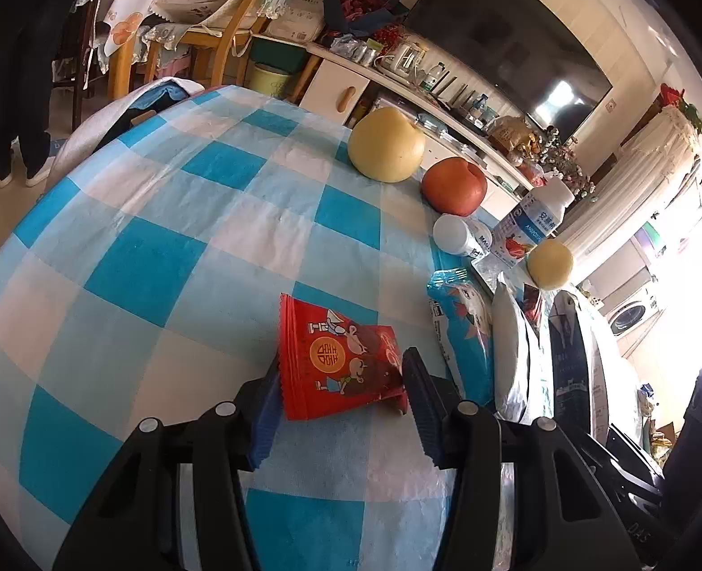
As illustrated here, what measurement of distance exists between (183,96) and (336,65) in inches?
42.15

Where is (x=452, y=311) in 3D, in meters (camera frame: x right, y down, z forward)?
(0.067, 0.017, 0.172)

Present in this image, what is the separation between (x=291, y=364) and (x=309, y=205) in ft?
0.459

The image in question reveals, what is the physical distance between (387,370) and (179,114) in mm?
289

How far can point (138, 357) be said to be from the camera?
92mm

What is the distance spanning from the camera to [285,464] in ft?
0.326

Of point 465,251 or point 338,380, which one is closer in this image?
point 338,380

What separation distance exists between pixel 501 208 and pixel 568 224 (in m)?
0.586

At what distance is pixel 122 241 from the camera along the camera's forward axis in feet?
0.373

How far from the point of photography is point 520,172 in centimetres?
123.8

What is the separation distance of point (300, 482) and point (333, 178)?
236 mm

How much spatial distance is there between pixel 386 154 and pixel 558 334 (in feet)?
0.686

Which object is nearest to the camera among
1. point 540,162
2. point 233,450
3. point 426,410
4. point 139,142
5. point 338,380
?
point 233,450

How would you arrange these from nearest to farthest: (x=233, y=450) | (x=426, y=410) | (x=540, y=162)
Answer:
(x=233, y=450) → (x=426, y=410) → (x=540, y=162)

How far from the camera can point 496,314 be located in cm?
19.6

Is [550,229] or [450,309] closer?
[450,309]

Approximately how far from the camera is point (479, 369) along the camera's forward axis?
0.516ft

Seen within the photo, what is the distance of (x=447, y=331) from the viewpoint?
0.571ft

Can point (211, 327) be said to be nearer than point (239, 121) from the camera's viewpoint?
Yes

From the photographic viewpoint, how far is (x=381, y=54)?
3.155ft

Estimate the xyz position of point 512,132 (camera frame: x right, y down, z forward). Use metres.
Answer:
(0.949, -0.896, 1.225)

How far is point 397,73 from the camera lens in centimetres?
100.1

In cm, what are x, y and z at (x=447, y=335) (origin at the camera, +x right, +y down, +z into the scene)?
(6.4, 3.3, 17.4)
